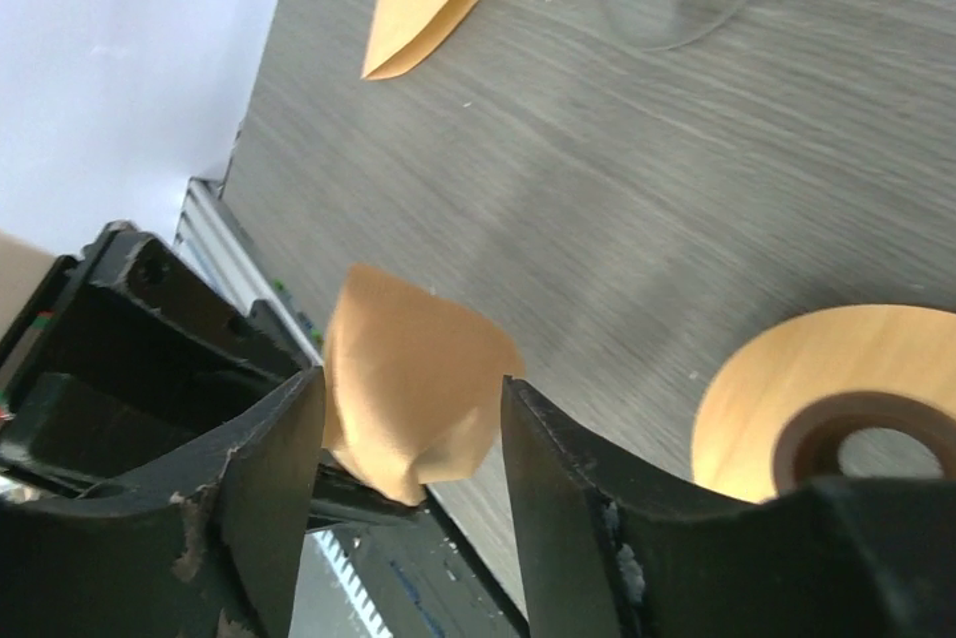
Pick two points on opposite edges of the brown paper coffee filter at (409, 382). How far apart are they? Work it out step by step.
Real size ≈ 6.1 cm
Edge pixels: (366, 482), (445, 301)
Apparent size = √((445 − 366)² + (482 − 301)²) = 197 px
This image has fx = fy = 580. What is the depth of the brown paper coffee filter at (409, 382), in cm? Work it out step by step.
Depth = focal length × real size ÷ apparent size = 580 × 6.1 ÷ 197 = 18.0 cm
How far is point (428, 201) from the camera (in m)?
0.376
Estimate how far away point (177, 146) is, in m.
0.612
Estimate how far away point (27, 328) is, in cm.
15.6
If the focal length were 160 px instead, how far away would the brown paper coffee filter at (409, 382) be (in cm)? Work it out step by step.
Depth = focal length × real size ÷ apparent size = 160 × 6.1 ÷ 197 = 5.0 cm
